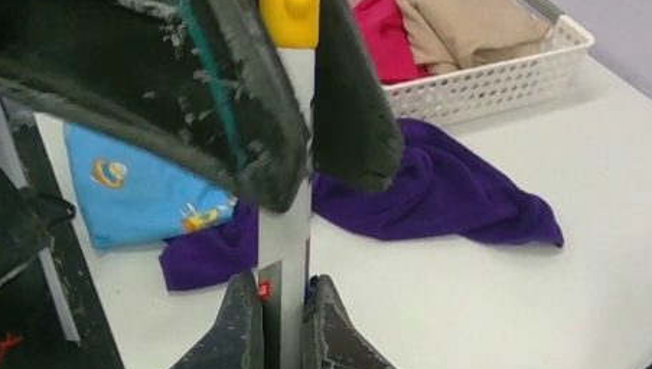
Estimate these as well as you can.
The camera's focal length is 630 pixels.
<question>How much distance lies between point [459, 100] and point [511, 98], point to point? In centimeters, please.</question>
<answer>roughly 8.4 centimeters</answer>
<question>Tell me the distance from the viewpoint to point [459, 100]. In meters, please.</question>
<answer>roughly 0.704 meters</answer>
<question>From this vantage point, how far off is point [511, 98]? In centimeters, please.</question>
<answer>roughly 75.0 centimeters</answer>
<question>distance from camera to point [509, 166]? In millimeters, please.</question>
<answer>roughly 694 millimeters</answer>
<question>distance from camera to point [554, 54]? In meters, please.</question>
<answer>roughly 0.711 meters</answer>
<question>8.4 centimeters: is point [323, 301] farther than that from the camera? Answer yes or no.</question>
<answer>yes</answer>
